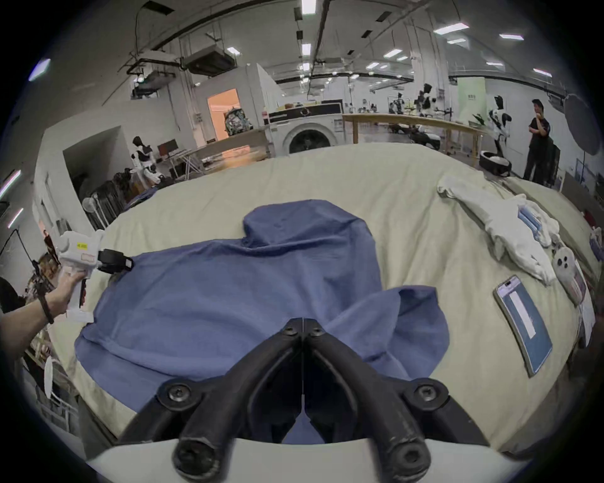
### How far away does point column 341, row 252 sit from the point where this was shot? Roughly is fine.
0.25 metres

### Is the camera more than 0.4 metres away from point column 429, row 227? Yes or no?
No

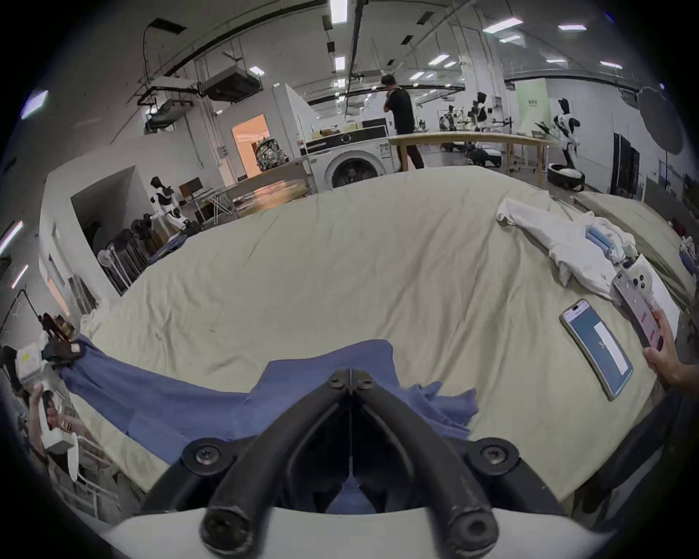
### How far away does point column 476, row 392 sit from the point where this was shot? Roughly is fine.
0.17 metres

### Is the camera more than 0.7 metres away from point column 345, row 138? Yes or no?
Yes

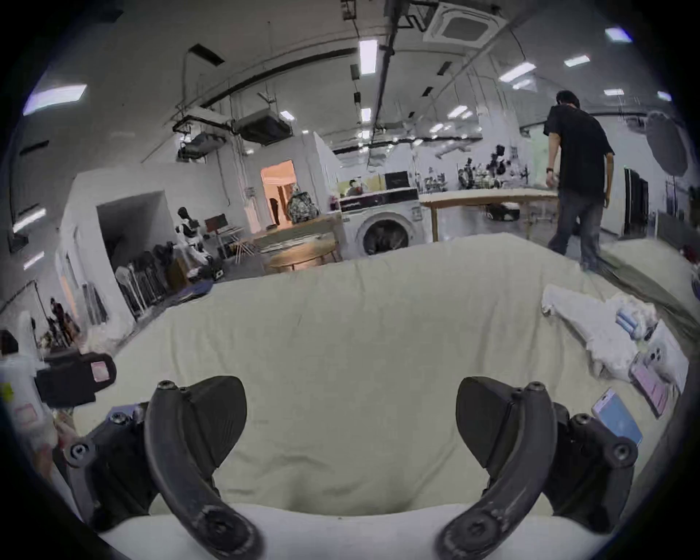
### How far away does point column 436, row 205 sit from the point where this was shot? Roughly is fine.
1.38 metres

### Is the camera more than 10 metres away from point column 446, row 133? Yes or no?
No

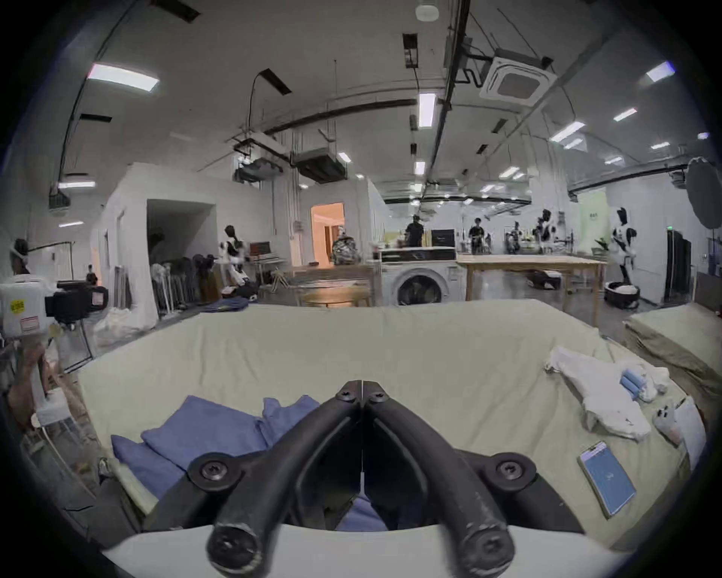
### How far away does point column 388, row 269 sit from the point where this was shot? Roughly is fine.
1.60 metres

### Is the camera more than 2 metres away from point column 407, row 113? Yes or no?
Yes

